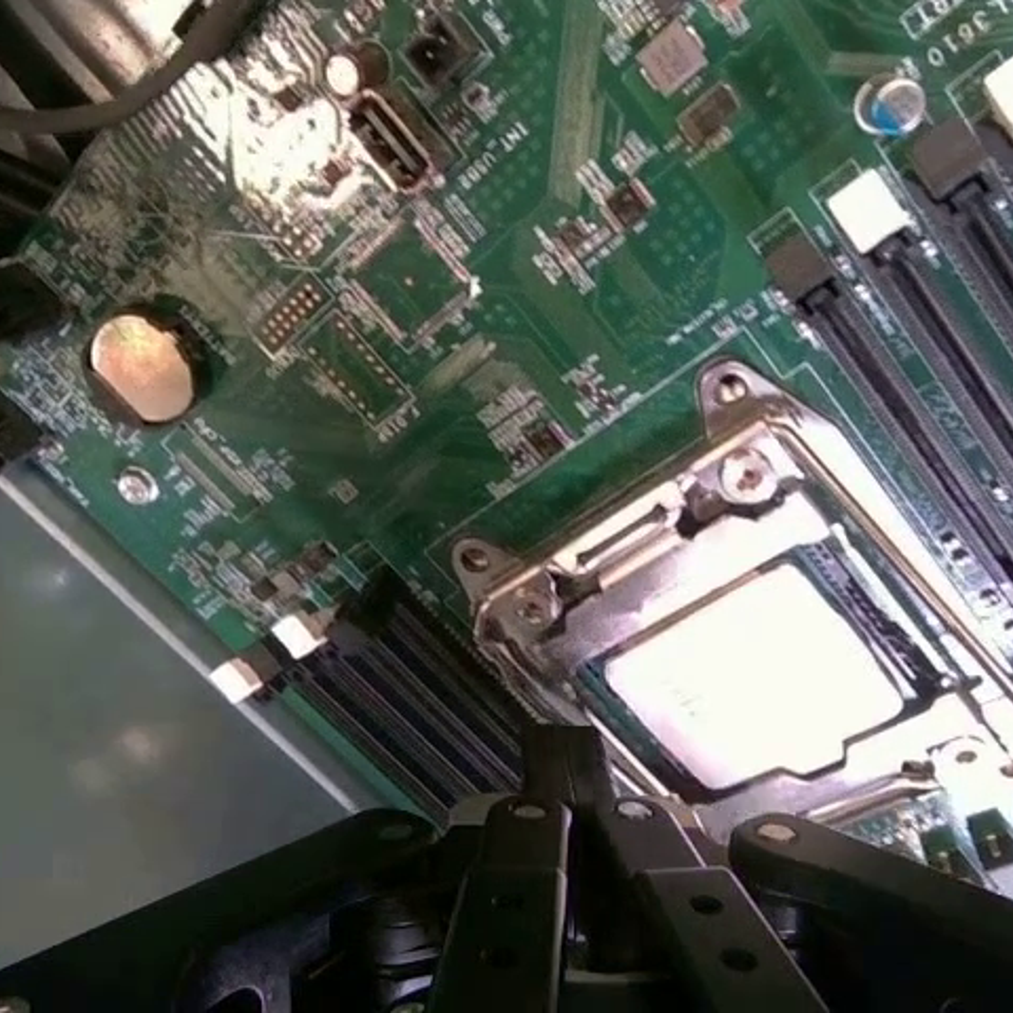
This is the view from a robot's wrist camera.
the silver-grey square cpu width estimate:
4.2 centimeters.
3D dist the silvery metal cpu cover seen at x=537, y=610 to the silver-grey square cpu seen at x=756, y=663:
4.0 centimeters.
